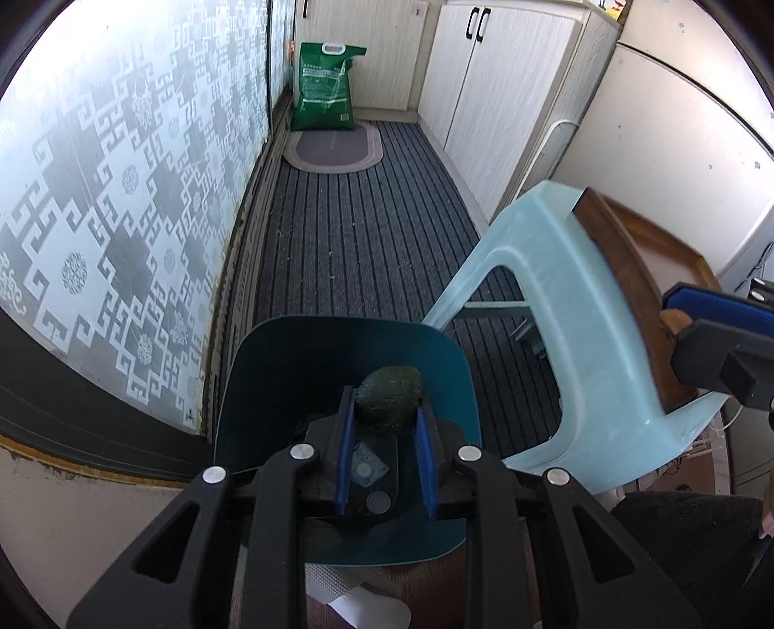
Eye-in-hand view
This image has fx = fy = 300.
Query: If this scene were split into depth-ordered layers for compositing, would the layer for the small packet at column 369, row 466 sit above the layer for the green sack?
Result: yes
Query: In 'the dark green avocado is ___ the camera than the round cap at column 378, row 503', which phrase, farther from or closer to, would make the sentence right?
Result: closer to
